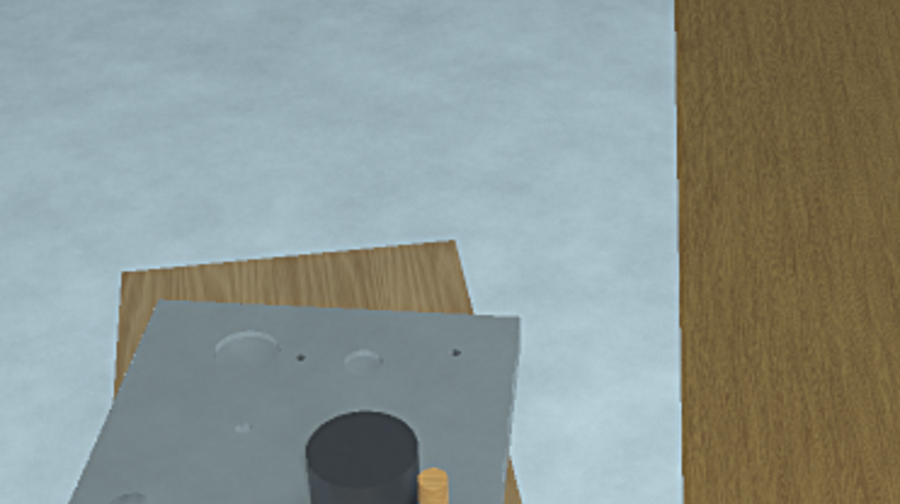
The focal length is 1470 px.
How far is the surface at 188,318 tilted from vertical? Around 90 deg
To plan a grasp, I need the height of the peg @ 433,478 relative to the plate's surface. Around 54 millimetres
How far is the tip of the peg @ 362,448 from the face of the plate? Around 29 millimetres
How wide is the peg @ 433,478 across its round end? Around 13 millimetres
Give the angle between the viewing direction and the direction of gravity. Around 55 deg
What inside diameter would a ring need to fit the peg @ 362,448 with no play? Around 55 millimetres
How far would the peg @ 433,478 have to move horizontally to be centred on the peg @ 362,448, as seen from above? Around 59 millimetres
